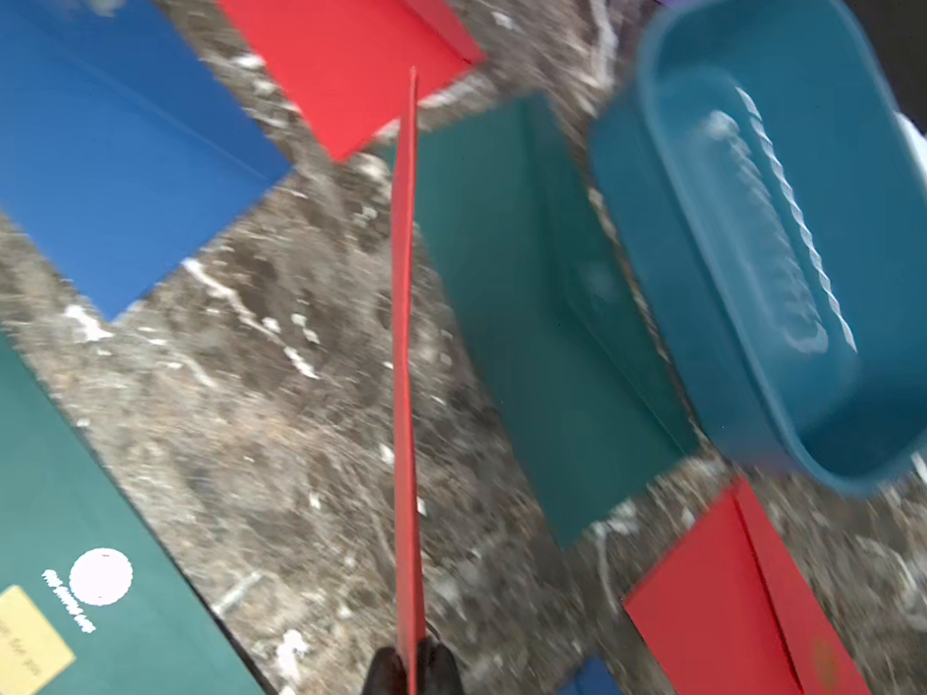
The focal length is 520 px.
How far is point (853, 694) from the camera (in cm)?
32.0
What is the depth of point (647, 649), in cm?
28.6
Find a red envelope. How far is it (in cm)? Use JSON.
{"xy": [725, 611], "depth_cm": 30.1}
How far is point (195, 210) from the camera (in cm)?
24.3
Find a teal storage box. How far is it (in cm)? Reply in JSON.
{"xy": [756, 174], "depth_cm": 34.5}
